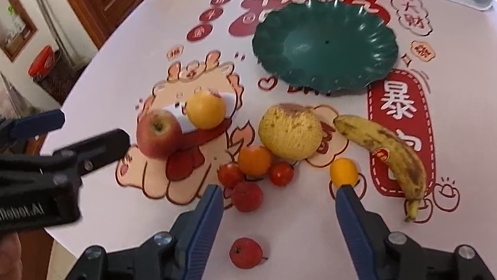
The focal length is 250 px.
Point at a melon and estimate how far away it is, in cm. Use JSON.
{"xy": [291, 131], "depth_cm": 25.8}
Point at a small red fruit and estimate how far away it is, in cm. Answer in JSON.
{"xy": [246, 252], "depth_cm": 22.1}
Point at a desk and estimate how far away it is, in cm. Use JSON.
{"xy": [482, 96], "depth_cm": 32.0}
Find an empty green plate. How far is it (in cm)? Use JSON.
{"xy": [325, 45], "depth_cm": 39.6}
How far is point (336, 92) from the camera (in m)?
0.35
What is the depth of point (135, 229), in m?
0.27
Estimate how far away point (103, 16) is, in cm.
104.5
